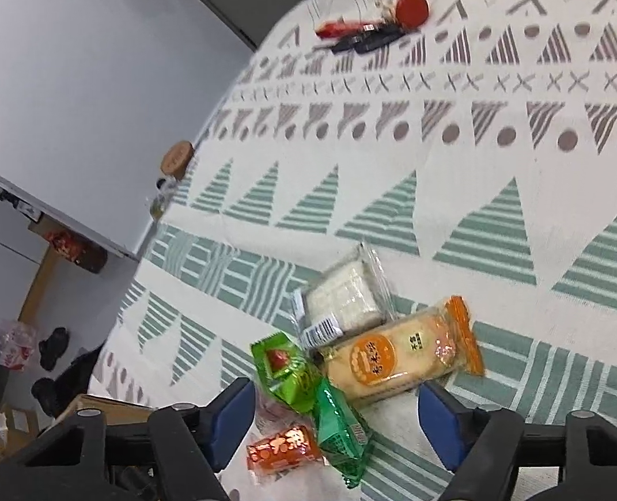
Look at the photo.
Seen from the camera, the surface at (394, 200) lies at a depth of 12.2 in.
When the surface at (26, 279) and the surface at (299, 120) are compared by camera distance, the farther is the surface at (26, 279).
The surface at (309, 416) sits 10.0 in from the camera.
From where the picture was taken, the surface at (19, 317) is about 84.4 in away.
The surface at (8, 253) lies at roughly 81.0 in from the camera.
From the lens, the surface at (575, 316) is about 7.5 in away.
From the surface at (19, 317) to the surface at (575, 316) it is 107.7 in.
distance from the surface at (26, 279) to the surface at (299, 120) is roughly 95.1 in
